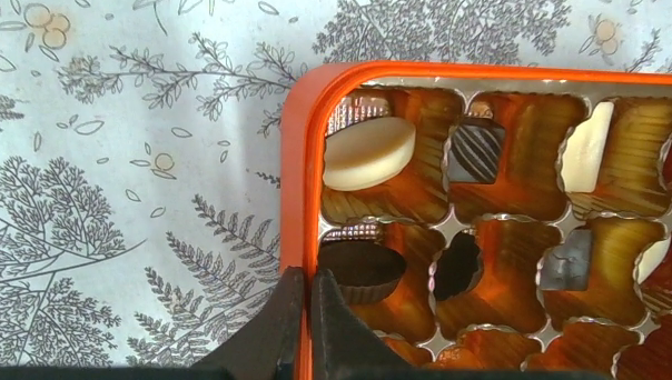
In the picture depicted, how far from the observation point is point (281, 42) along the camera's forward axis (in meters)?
0.202

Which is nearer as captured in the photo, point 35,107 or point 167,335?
point 35,107

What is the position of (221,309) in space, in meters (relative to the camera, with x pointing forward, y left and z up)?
(0.208, 0.051, -0.053)

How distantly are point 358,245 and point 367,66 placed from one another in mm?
77

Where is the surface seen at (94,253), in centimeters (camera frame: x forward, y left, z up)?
(19.4, 10.1, -2.6)

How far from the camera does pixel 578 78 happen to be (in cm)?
15.4

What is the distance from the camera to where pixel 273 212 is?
8.21 inches

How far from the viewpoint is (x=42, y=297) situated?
0.191 m

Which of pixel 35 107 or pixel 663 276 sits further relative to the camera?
pixel 663 276

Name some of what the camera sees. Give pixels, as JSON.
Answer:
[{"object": "orange tray", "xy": [293, 168]}]

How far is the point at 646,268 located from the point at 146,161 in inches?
8.48

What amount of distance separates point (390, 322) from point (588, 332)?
9.2 centimetres

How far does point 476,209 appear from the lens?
188 millimetres

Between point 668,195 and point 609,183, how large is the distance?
22mm

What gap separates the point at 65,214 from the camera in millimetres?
190

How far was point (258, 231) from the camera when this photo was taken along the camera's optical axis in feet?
0.682

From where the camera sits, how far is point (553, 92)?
0.549 feet

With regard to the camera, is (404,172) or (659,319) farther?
(659,319)
